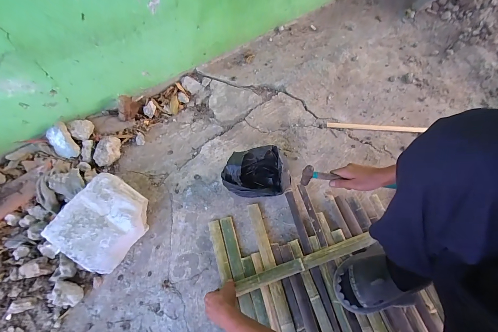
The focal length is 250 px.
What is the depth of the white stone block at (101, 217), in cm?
70.9
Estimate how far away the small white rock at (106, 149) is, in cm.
80.8
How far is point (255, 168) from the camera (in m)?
0.693
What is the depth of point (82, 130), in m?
0.783
